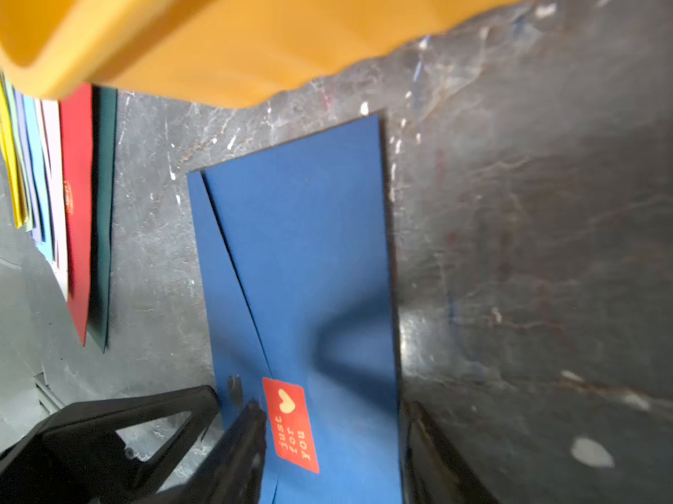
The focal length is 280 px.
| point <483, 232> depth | 3.0 inches. |
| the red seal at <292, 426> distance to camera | 5.1 inches. |
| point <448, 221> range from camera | 3.1 inches. |
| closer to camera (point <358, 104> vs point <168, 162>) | Point <358, 104>. |
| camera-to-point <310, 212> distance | 4.2 inches. |
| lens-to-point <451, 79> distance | 2.9 inches. |
